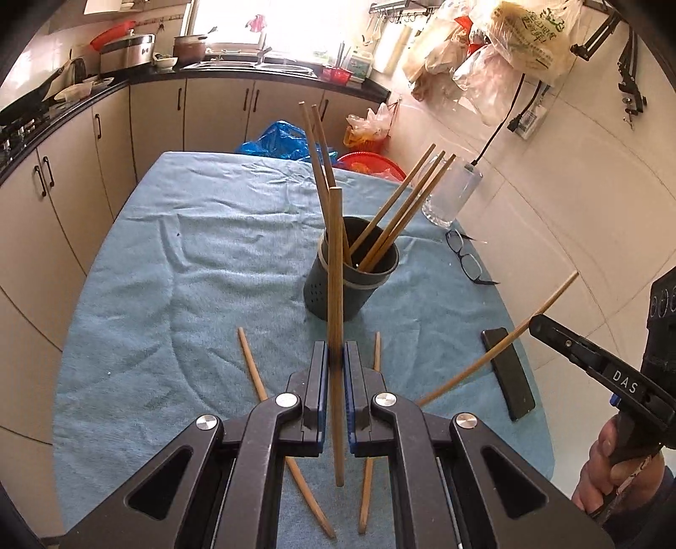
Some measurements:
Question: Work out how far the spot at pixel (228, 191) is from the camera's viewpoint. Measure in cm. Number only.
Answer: 39.8

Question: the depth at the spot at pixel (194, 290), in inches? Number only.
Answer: 10.7

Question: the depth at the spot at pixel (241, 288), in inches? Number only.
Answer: 11.7

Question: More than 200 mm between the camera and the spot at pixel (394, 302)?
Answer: yes

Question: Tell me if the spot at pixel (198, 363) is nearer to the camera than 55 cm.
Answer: yes

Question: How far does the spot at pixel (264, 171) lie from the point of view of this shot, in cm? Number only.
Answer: 46.2

